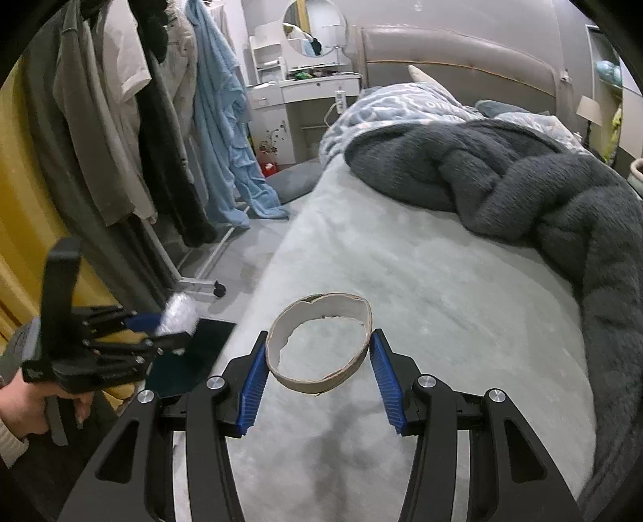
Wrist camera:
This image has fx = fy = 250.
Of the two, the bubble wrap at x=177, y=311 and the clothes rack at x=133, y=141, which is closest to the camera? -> the bubble wrap
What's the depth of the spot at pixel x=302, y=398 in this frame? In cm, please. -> 17.7 cm
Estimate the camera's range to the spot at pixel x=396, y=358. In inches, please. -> 3.6 in
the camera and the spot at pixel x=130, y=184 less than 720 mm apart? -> yep
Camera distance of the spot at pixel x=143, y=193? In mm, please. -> 502 mm
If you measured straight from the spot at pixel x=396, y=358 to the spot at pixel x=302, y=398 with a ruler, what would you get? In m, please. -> 0.117 m
